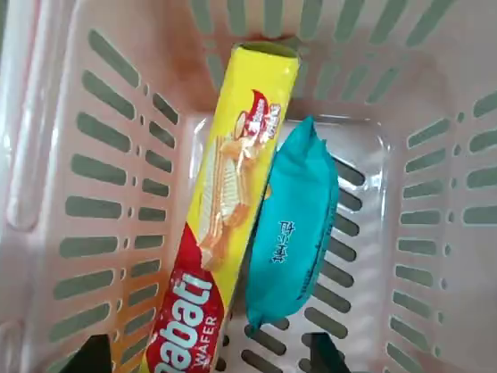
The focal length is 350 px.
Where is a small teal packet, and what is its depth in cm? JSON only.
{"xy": [293, 236], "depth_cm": 20.2}
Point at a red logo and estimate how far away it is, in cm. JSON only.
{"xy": [185, 335], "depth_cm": 15.8}
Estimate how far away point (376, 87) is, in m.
0.206
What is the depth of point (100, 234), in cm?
15.8
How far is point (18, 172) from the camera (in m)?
0.111
